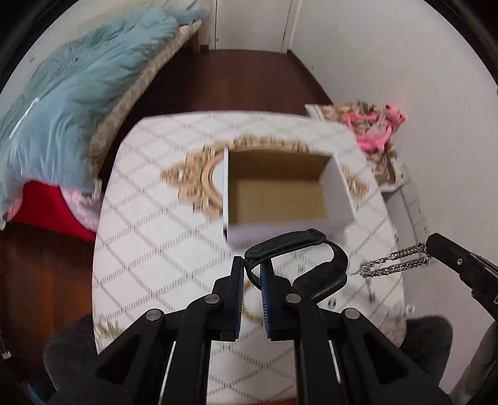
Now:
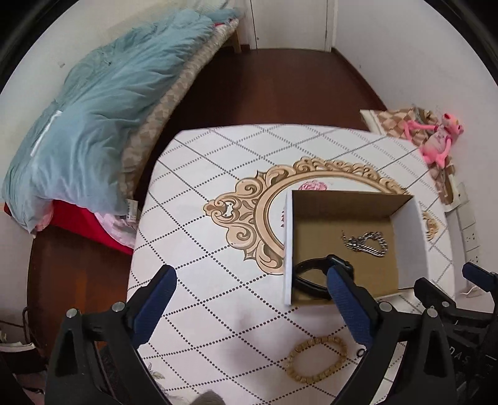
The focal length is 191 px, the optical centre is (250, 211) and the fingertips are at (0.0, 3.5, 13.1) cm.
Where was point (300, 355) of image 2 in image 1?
[248, 293]
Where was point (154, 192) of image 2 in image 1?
[118, 167]
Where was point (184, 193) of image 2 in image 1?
[143, 166]
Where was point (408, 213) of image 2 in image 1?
[330, 170]
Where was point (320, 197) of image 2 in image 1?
[249, 156]
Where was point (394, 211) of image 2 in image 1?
[320, 172]
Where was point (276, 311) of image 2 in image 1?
[222, 249]
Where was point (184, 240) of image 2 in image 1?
[143, 200]
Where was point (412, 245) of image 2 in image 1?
[337, 196]
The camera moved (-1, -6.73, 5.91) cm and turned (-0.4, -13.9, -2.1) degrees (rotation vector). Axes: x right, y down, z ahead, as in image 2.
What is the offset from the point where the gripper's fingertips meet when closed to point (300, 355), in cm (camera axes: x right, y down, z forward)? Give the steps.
Same point in image 1: (248, 293)
Lens distortion: too large to triangulate
Depth ≈ 18.2 cm
Right of the camera ≈ 6.2 cm
Down from the camera ≈ 18.0 cm
Offset = (right, down, depth) − fingertips = (6.2, 18.0, 18.2) − (0.0, 3.5, 13.1) = (6.2, 14.5, 5.1) cm
Is that point where the fingertips would close? no
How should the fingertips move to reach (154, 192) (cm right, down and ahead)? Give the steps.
Same point in image 1: (118, 167)
Lens distortion: too large to triangulate
Depth ≈ 30.5 cm
Right of the camera ≈ -16.8 cm
Down from the camera ≈ -3.3 cm
Offset = (right, down, depth) − fingertips = (-16.8, -3.3, 30.5) − (0.0, 3.5, 13.1) = (-16.8, -6.8, 17.4) cm
Is that point where the fingertips would close? no
